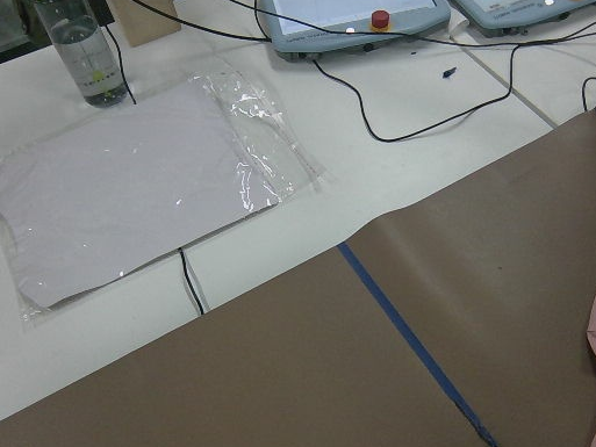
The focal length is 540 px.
Looking at this picture, how long is the plastic sheet @ (109, 194)? Report lengths in meters.
Answer: 0.414
What's the length of the vector from the plastic sheet @ (109, 194) to the bottle @ (67, 19)? Report lengths in meters.
Answer: 0.248
